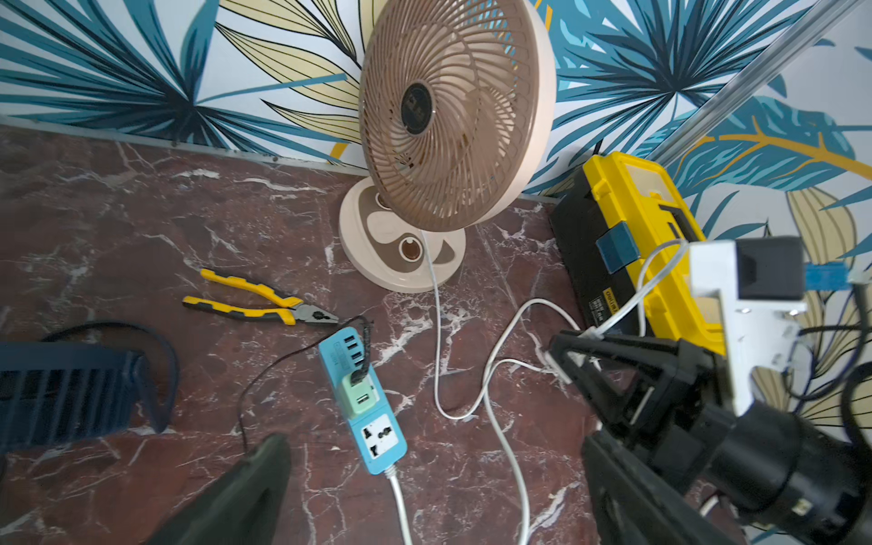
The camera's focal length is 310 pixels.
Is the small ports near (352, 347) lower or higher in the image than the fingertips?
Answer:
Higher
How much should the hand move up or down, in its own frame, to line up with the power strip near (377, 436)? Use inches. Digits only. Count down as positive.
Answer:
9.1
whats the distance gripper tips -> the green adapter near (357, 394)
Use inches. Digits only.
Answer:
9.9
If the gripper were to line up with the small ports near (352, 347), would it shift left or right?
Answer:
left
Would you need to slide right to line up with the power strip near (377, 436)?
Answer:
No
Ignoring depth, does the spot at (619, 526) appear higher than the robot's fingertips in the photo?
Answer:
No
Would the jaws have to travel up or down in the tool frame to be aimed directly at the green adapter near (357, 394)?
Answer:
down
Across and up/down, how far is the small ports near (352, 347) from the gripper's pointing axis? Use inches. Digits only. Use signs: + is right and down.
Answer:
(-4.2, 6.7)
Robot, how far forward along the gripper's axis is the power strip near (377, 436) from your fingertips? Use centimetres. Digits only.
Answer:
17.2
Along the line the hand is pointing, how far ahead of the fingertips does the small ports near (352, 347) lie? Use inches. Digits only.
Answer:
9.6
